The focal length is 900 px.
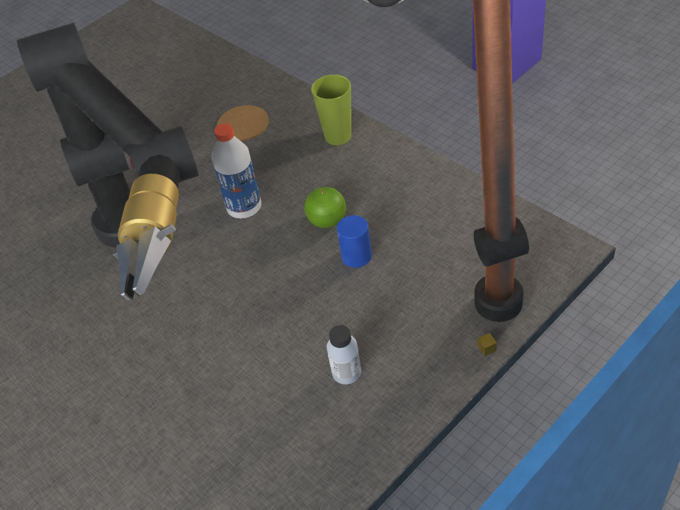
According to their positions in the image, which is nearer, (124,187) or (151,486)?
(151,486)

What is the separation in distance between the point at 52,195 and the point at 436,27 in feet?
5.807

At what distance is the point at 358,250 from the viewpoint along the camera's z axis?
4.645ft

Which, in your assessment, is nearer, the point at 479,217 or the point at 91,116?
the point at 91,116

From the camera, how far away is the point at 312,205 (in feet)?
4.830

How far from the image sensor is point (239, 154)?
145.6cm

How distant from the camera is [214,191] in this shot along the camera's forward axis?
5.247 feet

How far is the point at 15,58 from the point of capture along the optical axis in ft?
10.458

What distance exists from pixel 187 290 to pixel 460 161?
1.331 metres

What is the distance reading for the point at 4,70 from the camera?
10.322ft

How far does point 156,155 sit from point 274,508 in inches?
20.57

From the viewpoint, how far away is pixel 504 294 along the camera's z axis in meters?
1.318

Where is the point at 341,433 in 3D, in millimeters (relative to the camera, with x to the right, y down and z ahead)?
(2, 250, 1251)

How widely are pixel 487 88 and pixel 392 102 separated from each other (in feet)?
5.748

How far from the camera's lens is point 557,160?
8.400ft

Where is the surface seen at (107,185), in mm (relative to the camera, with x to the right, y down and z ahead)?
(-377, -113, 1449)

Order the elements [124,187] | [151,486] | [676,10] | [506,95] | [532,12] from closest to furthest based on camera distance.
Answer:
[506,95] < [151,486] < [124,187] < [532,12] < [676,10]

